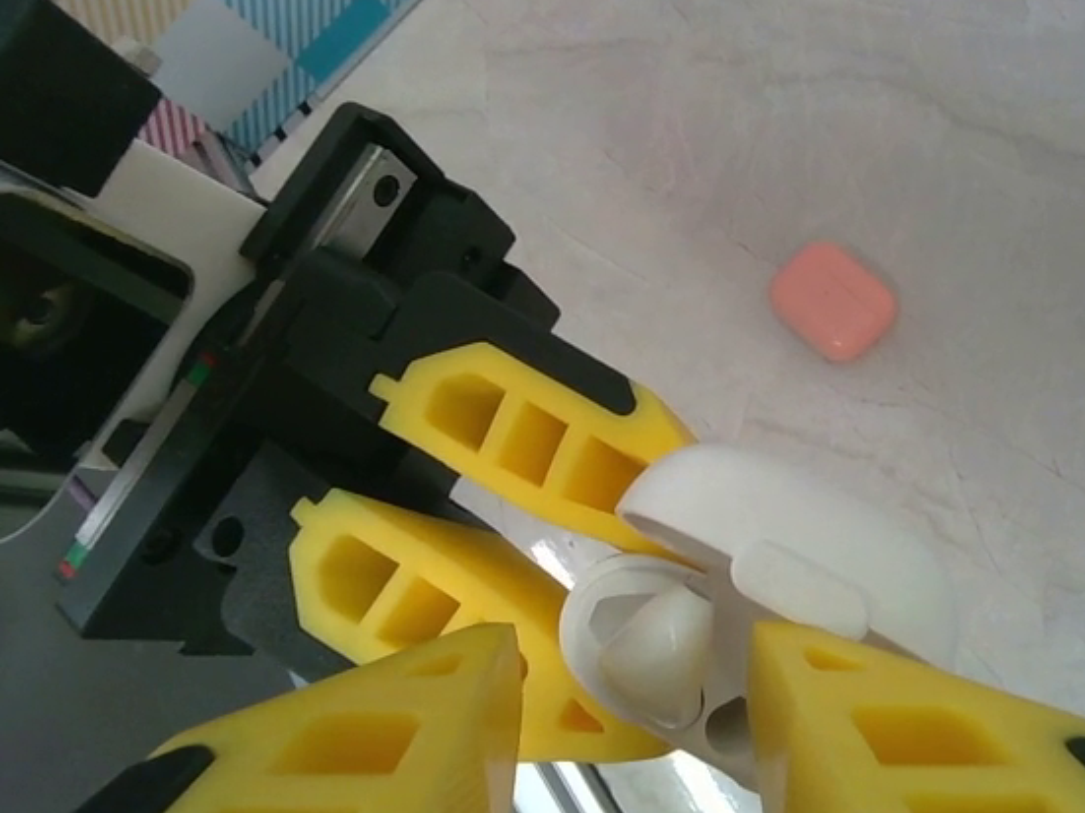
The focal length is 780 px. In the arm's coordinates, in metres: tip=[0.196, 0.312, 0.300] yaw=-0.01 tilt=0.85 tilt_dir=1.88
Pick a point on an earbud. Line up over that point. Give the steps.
Earbud: pixel (658, 654)
Spot straight below the gripper: (645, 661)
Error right in the picture ≈ 0.002 m
Error up in the picture ≈ 0.001 m
Picture right, in the arm's axes = (cos(yaw), sin(yaw)) = (cos(-0.01), sin(-0.01)) = (1.000, -0.010)
Picture up, in the arm's axes = (-sin(yaw), cos(yaw)) = (0.010, 1.000)
Move = error right × picture right + error up × picture up = 0.002 × (1.000, -0.010) + 0.001 × (0.010, 1.000) = (0.002, 0.001) m
Goal = tip + move = (0.196, 0.312) + (0.002, 0.001) = (0.198, 0.313) m
Length of the move = √(0.002² + 0.001²) = 0.002 m
Lined up before moving (within 0.02 m)? 0.002 < 0.02, so yes
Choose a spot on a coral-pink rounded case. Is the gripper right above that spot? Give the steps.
Coral-pink rounded case: pixel (835, 302)
Spot straight below the gripper: (645, 661)
Error right in the picture ≈ 0.011 m
Error up in the picture ≈ 0.157 m
Picture right, in the arm's axes = (cos(yaw), sin(yaw)) = (cos(-0.01), sin(-0.01)) = (1.000, -0.010)
Picture up, in the arm's axes = (-sin(yaw), cos(yaw)) = (0.010, 1.000)
Move = error right × picture right + error up × picture up = 0.011 × (1.000, -0.010) + 0.157 × (0.010, 1.000) = (0.013, 0.157) m
Goal = tip + move = (0.196, 0.312) + (0.013, 0.157) = (0.209, 0.469) m
Length of the move = √(0.013² + 0.157²) = 0.158 m
Lined up (within 0.02 m)? 0.158 ≥ 0.02, so no
